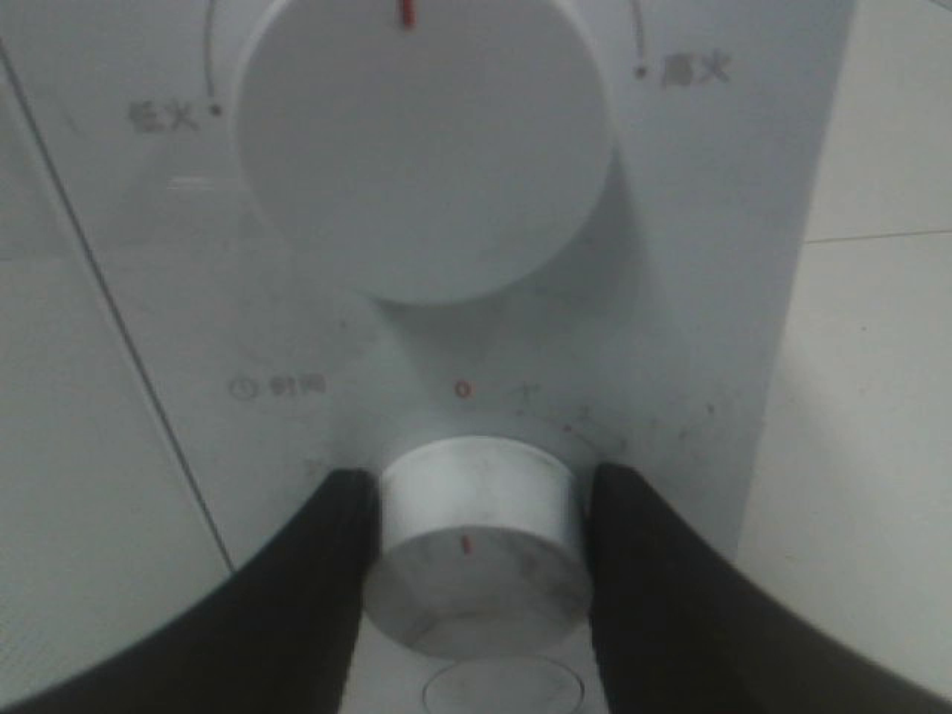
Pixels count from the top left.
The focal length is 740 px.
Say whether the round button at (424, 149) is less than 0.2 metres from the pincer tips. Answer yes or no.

Yes.

